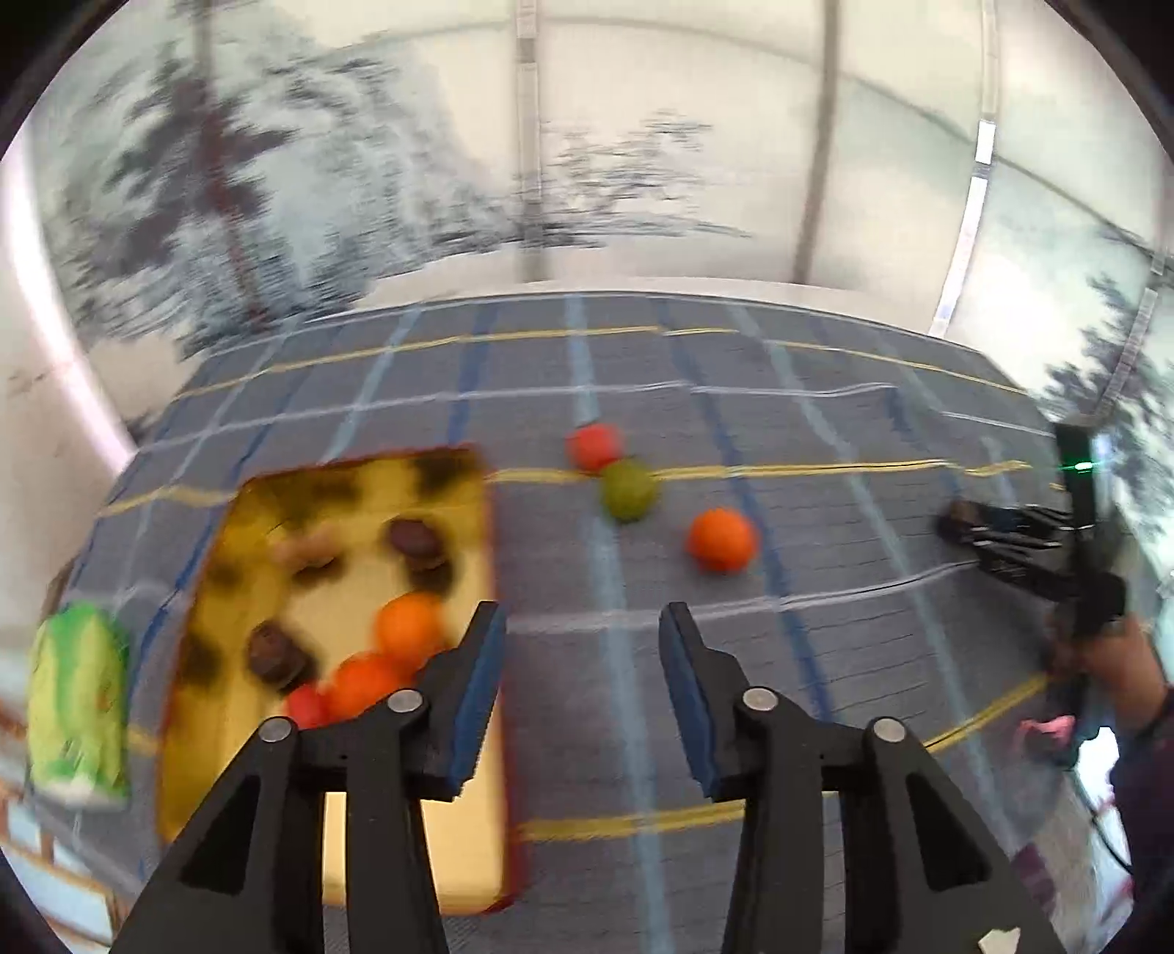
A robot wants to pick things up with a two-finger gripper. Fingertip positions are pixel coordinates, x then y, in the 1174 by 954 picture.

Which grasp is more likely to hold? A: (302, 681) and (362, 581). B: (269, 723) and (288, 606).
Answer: B

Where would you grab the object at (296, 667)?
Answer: [[258, 703], [310, 626]]

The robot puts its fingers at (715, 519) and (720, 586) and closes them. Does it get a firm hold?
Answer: Yes

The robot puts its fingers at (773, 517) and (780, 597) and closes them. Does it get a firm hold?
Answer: No

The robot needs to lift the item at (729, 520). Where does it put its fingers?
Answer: [[681, 573], [760, 542]]

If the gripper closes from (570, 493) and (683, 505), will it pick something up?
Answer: Yes

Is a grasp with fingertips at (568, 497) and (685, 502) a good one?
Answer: Yes

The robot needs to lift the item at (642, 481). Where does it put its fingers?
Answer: [[569, 488], [687, 514]]

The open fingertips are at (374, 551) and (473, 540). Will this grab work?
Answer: Yes

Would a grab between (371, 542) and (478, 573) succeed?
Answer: Yes

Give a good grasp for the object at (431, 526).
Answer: [[380, 564], [465, 548]]

